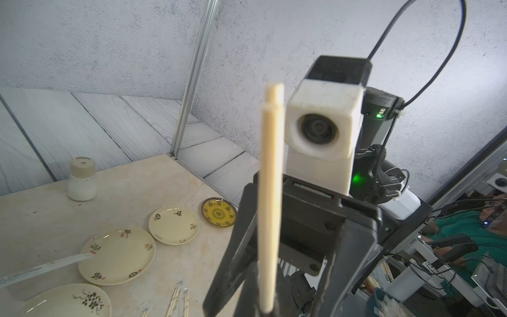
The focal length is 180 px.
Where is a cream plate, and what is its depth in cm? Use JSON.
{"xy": [122, 248], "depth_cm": 45.8}
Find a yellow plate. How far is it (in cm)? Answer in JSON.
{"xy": [219, 210], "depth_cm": 71.8}
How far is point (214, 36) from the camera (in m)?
0.716
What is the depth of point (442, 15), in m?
0.479
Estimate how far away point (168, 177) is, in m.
0.742
